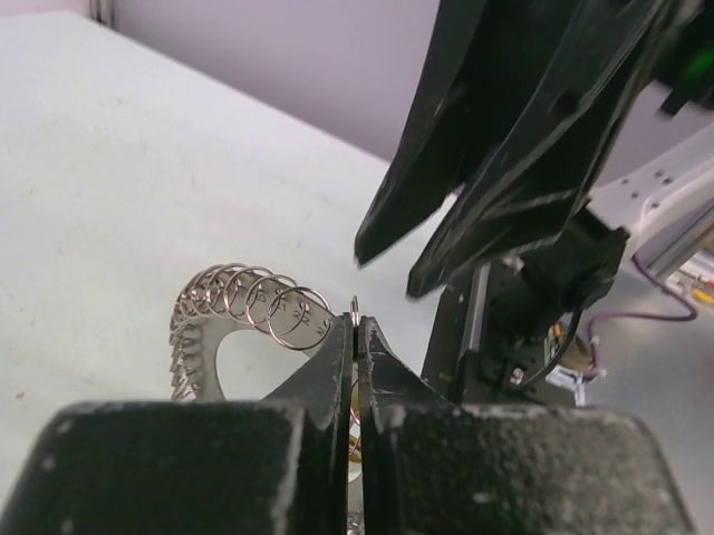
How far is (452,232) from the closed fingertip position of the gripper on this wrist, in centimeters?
4.6

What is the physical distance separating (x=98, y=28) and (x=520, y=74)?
76.0 centimetres

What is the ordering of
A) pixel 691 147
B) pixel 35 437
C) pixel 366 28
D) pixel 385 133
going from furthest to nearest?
pixel 385 133, pixel 366 28, pixel 691 147, pixel 35 437

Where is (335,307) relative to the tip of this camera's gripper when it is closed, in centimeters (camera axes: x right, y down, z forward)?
(-2.3, 1.7, 27.3)

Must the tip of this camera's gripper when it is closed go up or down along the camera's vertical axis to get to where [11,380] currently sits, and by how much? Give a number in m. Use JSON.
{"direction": "down", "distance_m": 0.053}

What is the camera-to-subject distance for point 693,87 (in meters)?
0.228

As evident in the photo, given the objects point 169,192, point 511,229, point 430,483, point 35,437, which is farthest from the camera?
point 169,192

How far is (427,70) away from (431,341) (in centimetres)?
31.4

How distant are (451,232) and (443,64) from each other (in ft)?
0.215

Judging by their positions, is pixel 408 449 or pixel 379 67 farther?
pixel 379 67

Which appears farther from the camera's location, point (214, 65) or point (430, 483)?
point (214, 65)

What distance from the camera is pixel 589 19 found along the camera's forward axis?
0.442 feet

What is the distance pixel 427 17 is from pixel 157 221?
47.0 centimetres

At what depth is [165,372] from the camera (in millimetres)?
317

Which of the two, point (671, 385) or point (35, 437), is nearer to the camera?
point (35, 437)

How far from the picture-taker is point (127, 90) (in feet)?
1.886

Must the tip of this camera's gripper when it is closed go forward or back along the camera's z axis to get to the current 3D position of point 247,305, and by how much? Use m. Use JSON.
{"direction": "forward", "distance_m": 0.022}

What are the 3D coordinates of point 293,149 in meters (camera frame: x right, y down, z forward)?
(-0.094, -0.170, 0.610)

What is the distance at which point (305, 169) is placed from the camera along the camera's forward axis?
58.1cm

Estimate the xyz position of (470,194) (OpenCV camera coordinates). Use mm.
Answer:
(38, -27, 152)

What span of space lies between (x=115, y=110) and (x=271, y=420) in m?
0.619

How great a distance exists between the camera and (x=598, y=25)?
13.3 centimetres

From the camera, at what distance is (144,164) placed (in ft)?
1.574

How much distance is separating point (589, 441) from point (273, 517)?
0.024 metres

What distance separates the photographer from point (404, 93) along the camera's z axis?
26.88 inches

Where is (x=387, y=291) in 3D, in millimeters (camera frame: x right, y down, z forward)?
(29, 22, 468)

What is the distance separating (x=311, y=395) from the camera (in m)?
0.081
